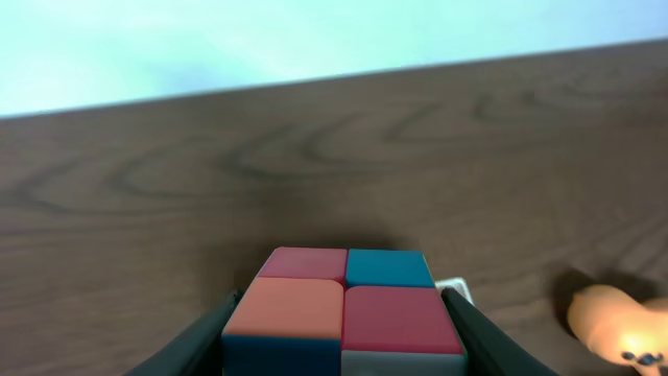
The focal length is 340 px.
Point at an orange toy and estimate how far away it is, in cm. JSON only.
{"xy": [618, 325], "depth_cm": 29.4}
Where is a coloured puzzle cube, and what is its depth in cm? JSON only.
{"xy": [295, 333], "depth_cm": 6.8}
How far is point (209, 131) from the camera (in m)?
0.391
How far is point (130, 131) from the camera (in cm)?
37.6
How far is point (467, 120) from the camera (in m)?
0.457
